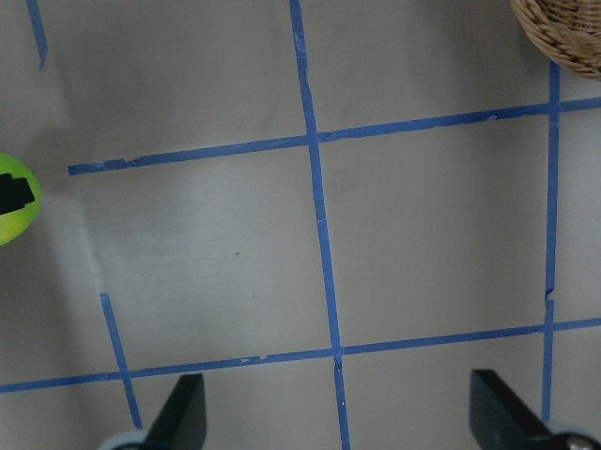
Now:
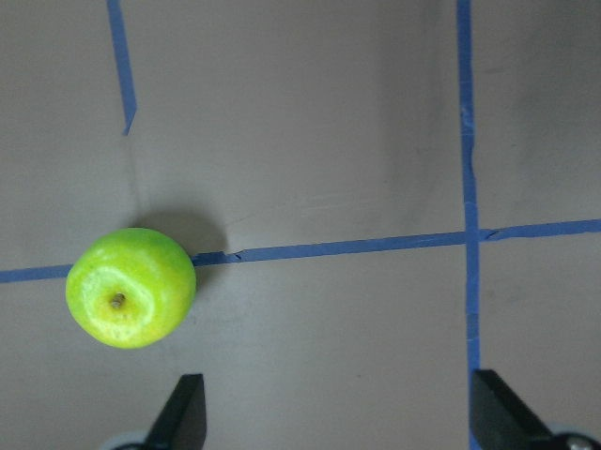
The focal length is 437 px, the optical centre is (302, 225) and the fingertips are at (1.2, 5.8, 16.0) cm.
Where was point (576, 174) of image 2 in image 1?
[387, 85]
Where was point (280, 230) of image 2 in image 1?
[165, 140]
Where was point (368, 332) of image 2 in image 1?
[241, 218]
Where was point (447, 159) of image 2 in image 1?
[287, 78]
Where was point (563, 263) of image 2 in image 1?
[385, 157]
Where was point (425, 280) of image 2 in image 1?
[280, 175]
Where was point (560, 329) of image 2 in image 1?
[387, 209]
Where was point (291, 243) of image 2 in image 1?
[175, 150]
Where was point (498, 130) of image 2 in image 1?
[324, 53]
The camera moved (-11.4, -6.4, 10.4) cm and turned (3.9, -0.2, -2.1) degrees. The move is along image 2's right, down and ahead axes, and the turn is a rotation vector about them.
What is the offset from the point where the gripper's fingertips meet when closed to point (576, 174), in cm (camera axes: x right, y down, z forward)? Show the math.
Match in image 1: (387, 85)
Lens distortion: small
Without the rotation = (387, 85) rotated by (-3.9, 0.2, 2.1) degrees = (391, 120)
Disparity in x = 391 - 576 = -185 px
Pixels from centre = 391 - 302 = 89 px
Depth = (focal length * move right - pixels from centre * move ahead) / disparity = (437 * (-11.4) - 89 * 10.4) / (-185) = (-4981.8 - 925.6) / (-185) = -5907.4 / (-185) = 31.9 cm
Right of the camera = (x - centre x) * depth / focal length = (576 - 302) * 31.9 / 437 = 20.0 cm
Down from the camera = (y - centre y) * depth / focal length = (174 - 225) * 31.9 / 437 = -3.7 cm
From the fingertips = (right, down, depth) - fingertips = (20.0, -3.7, 31.9) - (1.2, 5.8, 16.0) = (18.8, -9.5, 15.9) cm
Between the fingers? no
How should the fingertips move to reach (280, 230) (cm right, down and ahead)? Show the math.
Match in image 1: (165, 140)
Lens distortion: small
Without the rotation = (165, 140) rotated by (-3.9, 0.2, 2.1) degrees = (171, 166)
Disparity in x = 171 - 280 = -109 px
Pixels from centre = 171 - 302 = -131 px
Depth = (focal length * move right - pixels from centre * move ahead) / disparity = (437 * (-11.4) - (-131) * 10.4) / (-109) = (-4981.8 - (-1362.4)) / (-109) = -3619.4 / (-109) = 33.2 cm
Right of the camera = (x - centre x) * depth / focal length = (280 - 302) * 33.2 / 437 = -1.7 cm
Down from the camera = (y - centre y) * depth / focal length = (230 - 225) * 33.2 / 437 = 0.4 cm
From the fingertips = (right, down, depth) - fingertips = (-1.7, 0.4, 33.2) - (1.2, 5.8, 16.0) = (-2.9, -5.4, 17.2) cm
Between the fingers? no
